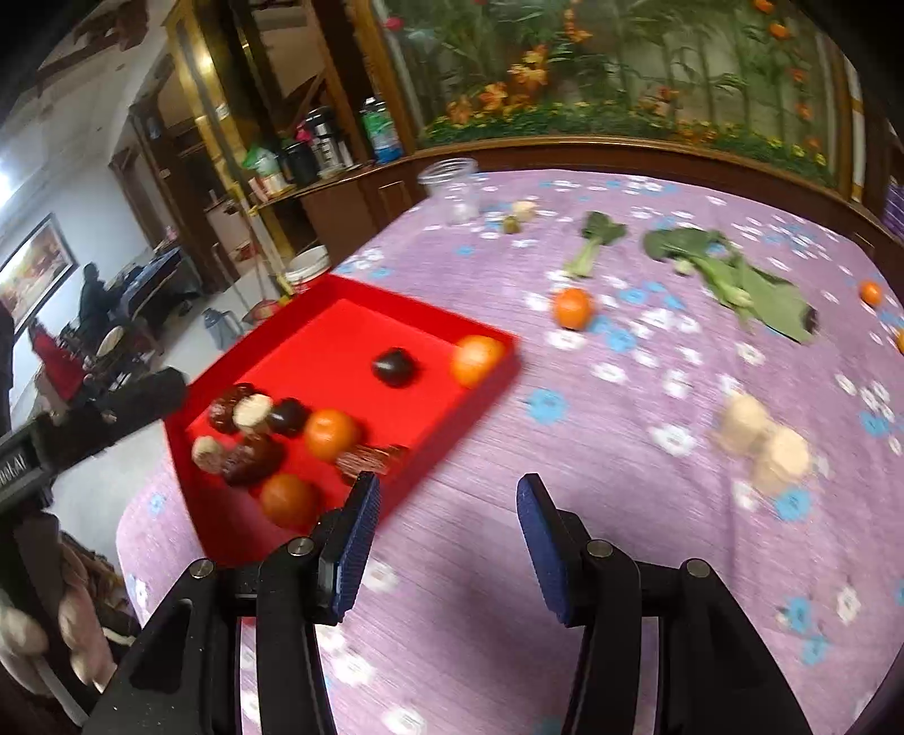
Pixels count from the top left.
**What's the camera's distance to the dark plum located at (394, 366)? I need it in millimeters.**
Around 241 mm

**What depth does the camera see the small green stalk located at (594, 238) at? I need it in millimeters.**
Around 329 mm

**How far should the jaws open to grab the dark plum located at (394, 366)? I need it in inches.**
Around 1.2 in

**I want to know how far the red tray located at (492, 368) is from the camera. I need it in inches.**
Around 8.0 in

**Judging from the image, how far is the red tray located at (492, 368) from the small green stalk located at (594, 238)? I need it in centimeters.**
Around 24.0 cm

